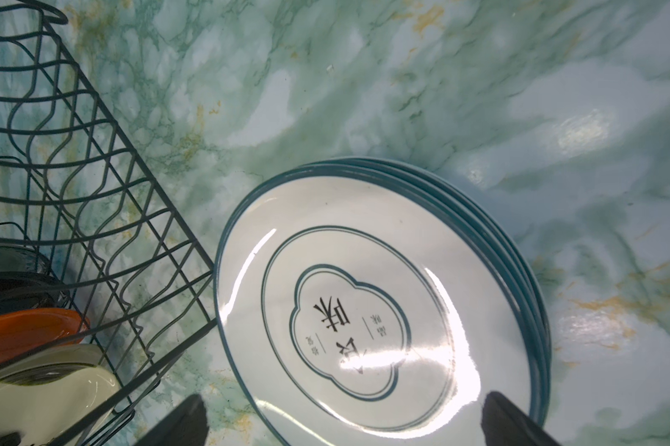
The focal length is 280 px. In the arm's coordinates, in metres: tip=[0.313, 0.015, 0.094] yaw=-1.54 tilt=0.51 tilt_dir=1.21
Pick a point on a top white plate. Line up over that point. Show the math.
Top white plate: pixel (372, 337)
Going straight down, the gripper lands at: (391, 325)
Gap right in the picture ~ -0.009 m
Gap up in the picture ~ -0.010 m
Picture right, in the arm's axes = (cos(yaw), sin(yaw)) = (cos(-1.54), sin(-1.54)) = (0.031, -1.000)
Picture up, in the arm's axes = (-sin(yaw), cos(yaw)) = (1.000, 0.031)
Move = gap right * picture right + gap up * picture up = -0.009 * (0.031, -1.000) + (-0.010) * (1.000, 0.031) = (-0.010, 0.009) m
Goal = tip + move = (0.313, 0.015) + (-0.010, 0.009) = (0.303, 0.024) m
Distance to move = sqrt((-0.010)**2 + 0.009**2) = 0.013 m
Lined up before moving (within 0.02 m)? 0.013 < 0.02, so yes
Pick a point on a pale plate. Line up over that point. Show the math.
Pale plate: pixel (42, 385)
Going straight down, the gripper lands at: (391, 325)
Gap right in the picture ~ -0.396 m
Gap up in the picture ~ -0.160 m
Picture right, in the arm's axes = (cos(yaw), sin(yaw)) = (cos(-1.54), sin(-1.54)) = (0.031, -1.000)
Picture up, in the arm's axes = (-sin(yaw), cos(yaw)) = (1.000, 0.031)
Move = gap right * picture right + gap up * picture up = -0.396 * (0.031, -1.000) + (-0.160) * (1.000, 0.031) = (-0.172, 0.391) m
Goal = tip + move = (0.313, 0.015) + (-0.172, 0.391) = (0.141, 0.406) m
Distance to move = sqrt((-0.172)**2 + 0.391**2) = 0.427 m
Lined up before moving (within 0.02 m)? 0.427 >= 0.02, so no
